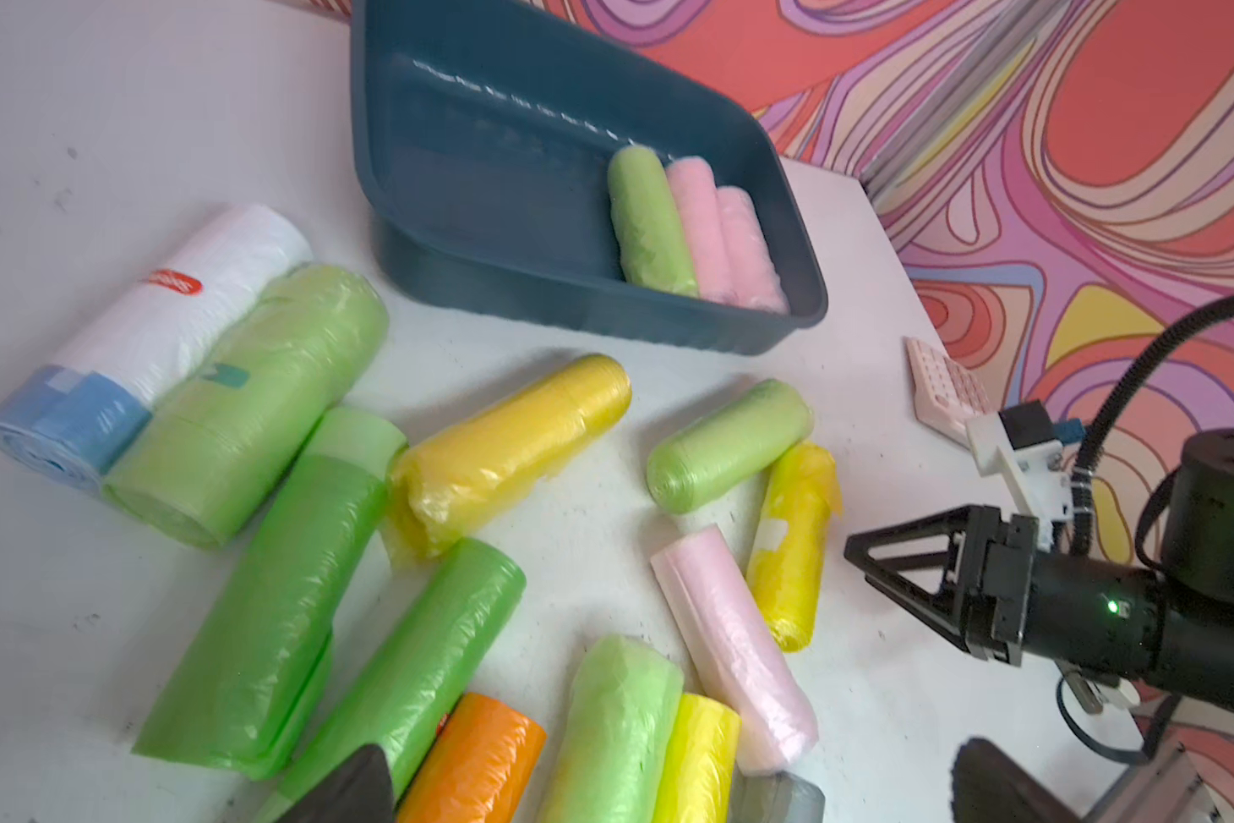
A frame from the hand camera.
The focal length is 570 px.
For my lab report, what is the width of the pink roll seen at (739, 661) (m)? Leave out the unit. 0.047
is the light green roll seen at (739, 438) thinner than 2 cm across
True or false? False.
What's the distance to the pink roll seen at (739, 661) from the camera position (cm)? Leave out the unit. 32.3
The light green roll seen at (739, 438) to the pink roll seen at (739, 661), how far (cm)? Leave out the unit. 14.2
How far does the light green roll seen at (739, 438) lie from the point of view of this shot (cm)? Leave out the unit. 39.7
